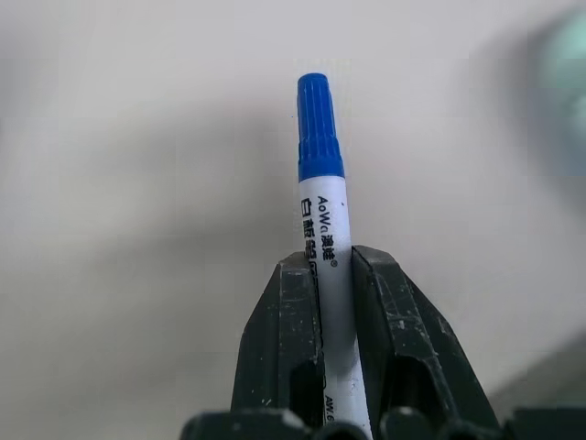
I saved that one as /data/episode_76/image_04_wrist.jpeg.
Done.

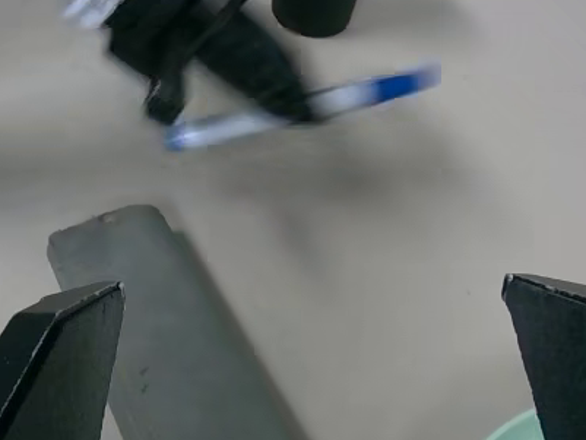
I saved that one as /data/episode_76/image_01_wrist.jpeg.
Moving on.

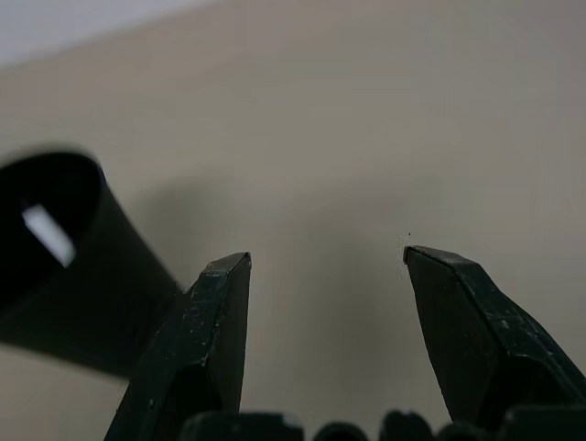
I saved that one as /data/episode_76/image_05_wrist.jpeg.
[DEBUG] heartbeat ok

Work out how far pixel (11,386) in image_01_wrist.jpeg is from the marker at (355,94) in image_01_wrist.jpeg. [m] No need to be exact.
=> They're about 0.22 meters apart.
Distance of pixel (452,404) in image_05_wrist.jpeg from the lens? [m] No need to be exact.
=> Pixel (452,404) in image_05_wrist.jpeg sits about 0.08 meters away.
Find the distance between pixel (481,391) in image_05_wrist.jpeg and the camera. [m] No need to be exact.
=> Somewhere near 0.07 meters.
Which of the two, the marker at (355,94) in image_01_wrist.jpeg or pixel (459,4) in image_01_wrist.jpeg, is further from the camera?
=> Farther: pixel (459,4) in image_01_wrist.jpeg
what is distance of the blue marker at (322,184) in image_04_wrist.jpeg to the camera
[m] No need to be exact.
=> 0.10 meters or so.
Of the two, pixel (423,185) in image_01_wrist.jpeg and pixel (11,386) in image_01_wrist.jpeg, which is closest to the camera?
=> That would be pixel (11,386) in image_01_wrist.jpeg.
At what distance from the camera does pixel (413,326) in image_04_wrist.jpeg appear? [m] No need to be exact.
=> About 0.07 meters from the camera.
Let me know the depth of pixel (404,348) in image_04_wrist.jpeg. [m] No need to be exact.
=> Somewhere near 0.06 meters.
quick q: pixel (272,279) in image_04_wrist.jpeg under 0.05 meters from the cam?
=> no
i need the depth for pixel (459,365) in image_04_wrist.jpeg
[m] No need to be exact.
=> Maybe 0.06 meters.
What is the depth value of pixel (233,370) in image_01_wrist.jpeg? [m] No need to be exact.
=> Somewhere near 0.24 meters.
